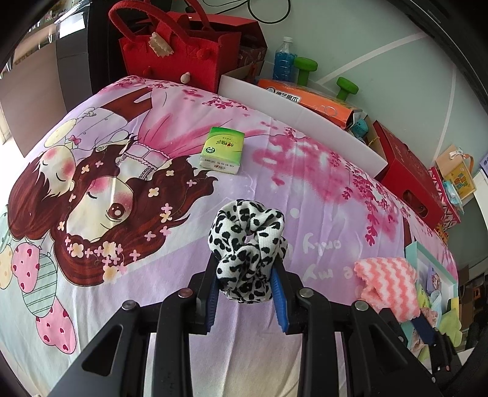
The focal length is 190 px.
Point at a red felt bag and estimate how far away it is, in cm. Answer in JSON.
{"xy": [209, 57], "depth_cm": 26.5}
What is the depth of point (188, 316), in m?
0.065
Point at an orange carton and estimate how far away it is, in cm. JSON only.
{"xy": [334, 109], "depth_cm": 30.2}
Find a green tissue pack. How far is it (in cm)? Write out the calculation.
Location: (222, 148)
Edge pixels: (203, 145), (241, 153)
Size in the image = √((241 - 203)² + (153 - 145)²) = 39 px
Physical size ≈ 4.7 cm
Depth = focal length · physical size / size in the image = 190 · 4.7 / 39 = 22.9 cm
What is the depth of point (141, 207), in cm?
17.3
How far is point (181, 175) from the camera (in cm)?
20.6
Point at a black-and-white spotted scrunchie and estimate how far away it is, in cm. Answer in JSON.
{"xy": [244, 264], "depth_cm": 9.4}
